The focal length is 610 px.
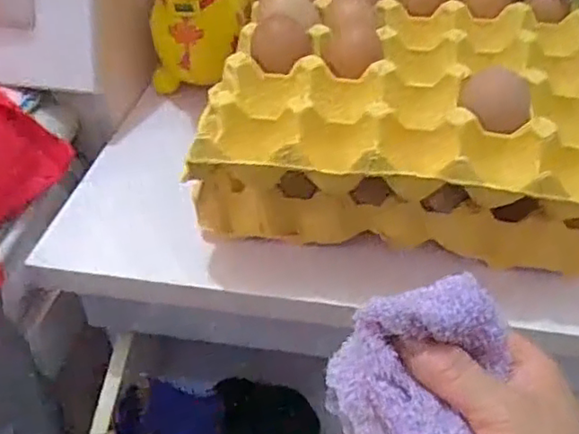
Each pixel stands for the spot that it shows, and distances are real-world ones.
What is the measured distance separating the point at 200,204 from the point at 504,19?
0.901 ft

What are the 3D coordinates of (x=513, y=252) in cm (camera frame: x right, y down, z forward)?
(16.1, 2.6, 42.4)

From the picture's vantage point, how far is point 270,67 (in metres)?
0.430

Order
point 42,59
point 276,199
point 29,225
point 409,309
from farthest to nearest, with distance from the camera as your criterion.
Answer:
point 42,59, point 29,225, point 276,199, point 409,309

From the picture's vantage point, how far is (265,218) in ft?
1.455

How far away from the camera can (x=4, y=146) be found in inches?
18.92

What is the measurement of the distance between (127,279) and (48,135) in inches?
5.74

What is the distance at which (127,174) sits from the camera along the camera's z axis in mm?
516

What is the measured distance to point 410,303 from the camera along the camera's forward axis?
23.9 centimetres

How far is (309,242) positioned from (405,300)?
205 mm

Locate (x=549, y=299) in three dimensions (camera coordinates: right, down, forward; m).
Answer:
(0.186, 0.059, 0.418)

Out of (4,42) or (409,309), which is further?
(4,42)

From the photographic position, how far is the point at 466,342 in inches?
9.44

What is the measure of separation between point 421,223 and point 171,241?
184 mm

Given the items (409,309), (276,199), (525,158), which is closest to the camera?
(409,309)

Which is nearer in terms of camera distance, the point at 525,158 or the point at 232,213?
the point at 525,158

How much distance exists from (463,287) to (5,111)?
392 mm

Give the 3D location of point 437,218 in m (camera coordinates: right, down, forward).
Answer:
(0.103, 0.001, 0.419)

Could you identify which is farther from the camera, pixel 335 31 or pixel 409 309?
pixel 335 31

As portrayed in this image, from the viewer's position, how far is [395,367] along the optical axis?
241 mm

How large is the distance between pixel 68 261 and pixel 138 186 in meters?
0.092

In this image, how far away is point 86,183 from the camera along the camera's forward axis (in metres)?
0.507

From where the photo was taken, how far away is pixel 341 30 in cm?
43.8
